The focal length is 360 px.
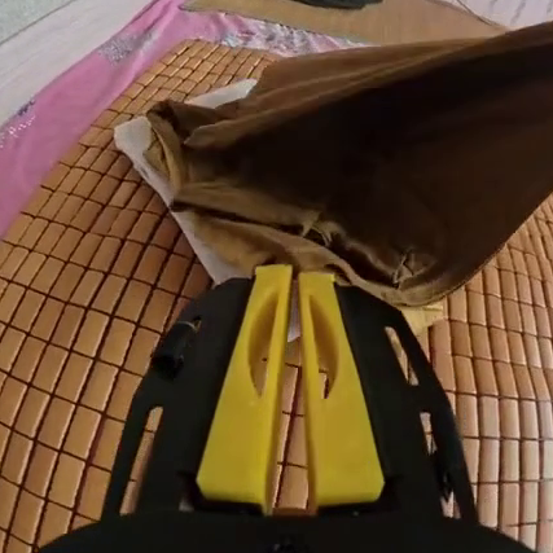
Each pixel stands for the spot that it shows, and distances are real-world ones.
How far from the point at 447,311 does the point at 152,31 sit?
67.6 centimetres

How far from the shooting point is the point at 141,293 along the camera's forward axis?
0.966 feet

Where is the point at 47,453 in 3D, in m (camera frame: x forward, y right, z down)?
(0.216, -0.166, 0.127)

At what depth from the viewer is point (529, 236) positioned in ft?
1.293

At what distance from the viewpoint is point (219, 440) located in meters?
0.069

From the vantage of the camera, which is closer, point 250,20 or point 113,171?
point 113,171

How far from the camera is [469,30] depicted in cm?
90.9

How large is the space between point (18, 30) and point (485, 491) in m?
0.725

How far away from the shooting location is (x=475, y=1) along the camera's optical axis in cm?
109.4

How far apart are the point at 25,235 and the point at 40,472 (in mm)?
219

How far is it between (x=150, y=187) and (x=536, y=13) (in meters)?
1.711

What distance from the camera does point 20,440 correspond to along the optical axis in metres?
0.217

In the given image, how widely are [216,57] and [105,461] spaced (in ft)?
1.891

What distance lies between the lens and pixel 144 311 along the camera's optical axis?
0.940ft

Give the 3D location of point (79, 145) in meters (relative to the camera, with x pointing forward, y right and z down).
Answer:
(0.382, -0.235, -0.152)

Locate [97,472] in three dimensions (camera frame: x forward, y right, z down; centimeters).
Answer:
(21.8, -12.6, 13.6)

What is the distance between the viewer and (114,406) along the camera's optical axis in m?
0.245

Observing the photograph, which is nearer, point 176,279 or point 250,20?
point 176,279

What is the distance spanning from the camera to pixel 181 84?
1.557 feet

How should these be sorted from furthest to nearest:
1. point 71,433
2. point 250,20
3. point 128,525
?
point 250,20
point 71,433
point 128,525

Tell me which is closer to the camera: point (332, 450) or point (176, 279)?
point (332, 450)

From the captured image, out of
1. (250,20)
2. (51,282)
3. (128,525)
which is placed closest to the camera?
(128,525)

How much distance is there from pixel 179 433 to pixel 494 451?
11.33 inches
